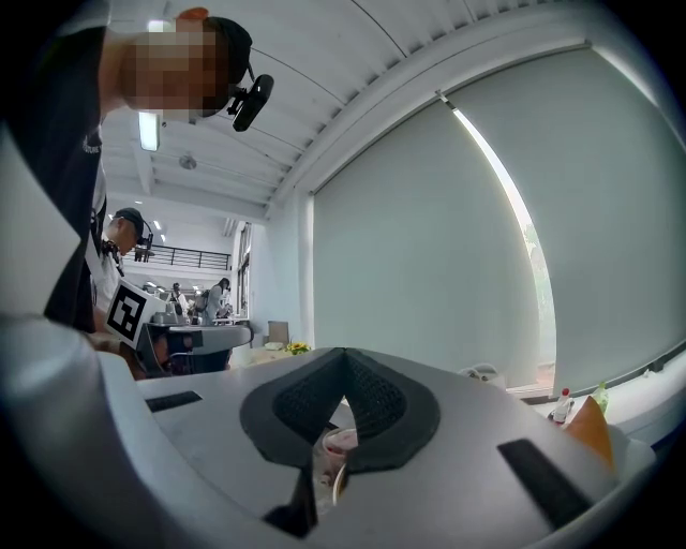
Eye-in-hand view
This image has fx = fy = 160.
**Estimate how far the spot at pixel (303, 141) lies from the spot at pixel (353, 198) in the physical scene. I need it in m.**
Approximately 0.99 m.

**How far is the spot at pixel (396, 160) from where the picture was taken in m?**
Approximately 1.14 m.

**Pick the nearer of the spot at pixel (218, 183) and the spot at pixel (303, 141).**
The spot at pixel (303, 141).

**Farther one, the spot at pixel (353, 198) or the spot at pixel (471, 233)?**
The spot at pixel (353, 198).

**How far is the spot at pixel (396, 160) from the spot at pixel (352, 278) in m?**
Approximately 1.06 m.

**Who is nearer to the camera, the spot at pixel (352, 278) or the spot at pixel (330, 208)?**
The spot at pixel (352, 278).

